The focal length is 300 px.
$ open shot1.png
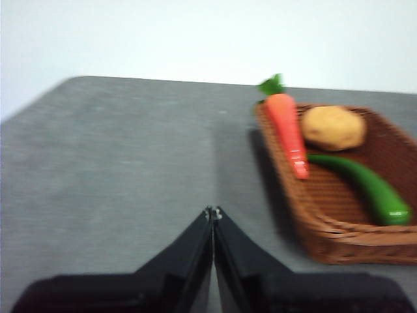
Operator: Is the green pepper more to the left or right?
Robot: right
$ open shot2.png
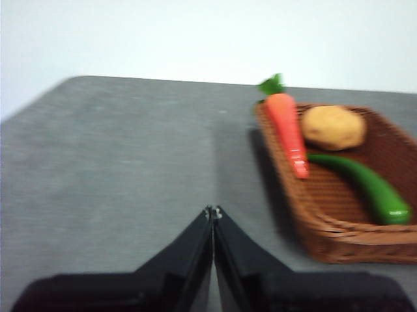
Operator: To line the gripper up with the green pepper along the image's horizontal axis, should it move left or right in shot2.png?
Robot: right
